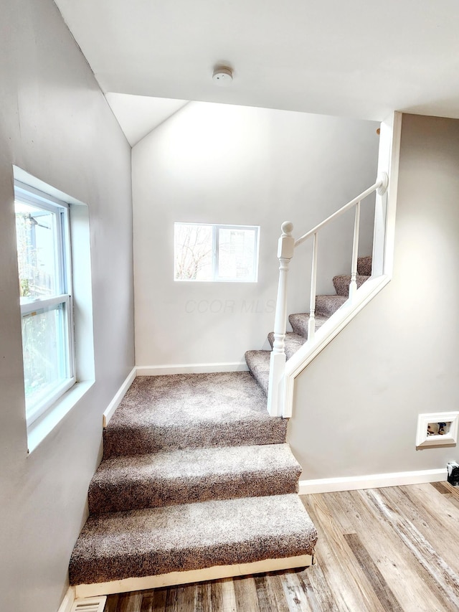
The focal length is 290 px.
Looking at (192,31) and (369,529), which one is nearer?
(192,31)

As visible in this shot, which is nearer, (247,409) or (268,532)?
(268,532)

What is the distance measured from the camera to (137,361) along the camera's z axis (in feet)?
8.82

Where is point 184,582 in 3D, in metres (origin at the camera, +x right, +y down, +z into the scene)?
(-0.22, 1.37, 1.42)

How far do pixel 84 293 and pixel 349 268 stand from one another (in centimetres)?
239

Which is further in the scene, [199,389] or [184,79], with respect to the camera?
[199,389]

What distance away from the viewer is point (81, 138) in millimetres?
1388

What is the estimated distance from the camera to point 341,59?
1363 mm

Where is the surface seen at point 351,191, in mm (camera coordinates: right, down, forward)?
(1177, -1111, 2777)

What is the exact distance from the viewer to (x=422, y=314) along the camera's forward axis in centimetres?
198

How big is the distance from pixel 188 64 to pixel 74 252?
110cm

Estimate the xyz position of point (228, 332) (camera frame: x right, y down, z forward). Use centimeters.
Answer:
(-1, 25, 275)

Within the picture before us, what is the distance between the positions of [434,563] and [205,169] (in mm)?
3053

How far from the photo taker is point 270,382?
1916mm

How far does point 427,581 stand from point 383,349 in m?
1.21

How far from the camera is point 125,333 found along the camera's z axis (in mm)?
2271

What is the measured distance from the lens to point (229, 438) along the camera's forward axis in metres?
1.90

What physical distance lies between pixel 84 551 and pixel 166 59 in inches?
92.8

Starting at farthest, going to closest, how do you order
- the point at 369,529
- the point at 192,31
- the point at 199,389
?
the point at 199,389 > the point at 369,529 > the point at 192,31

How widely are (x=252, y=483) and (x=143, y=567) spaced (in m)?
0.67

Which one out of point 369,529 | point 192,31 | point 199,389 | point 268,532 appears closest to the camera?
point 192,31

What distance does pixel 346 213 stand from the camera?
9.11ft

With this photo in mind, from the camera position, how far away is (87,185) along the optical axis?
1.47 metres
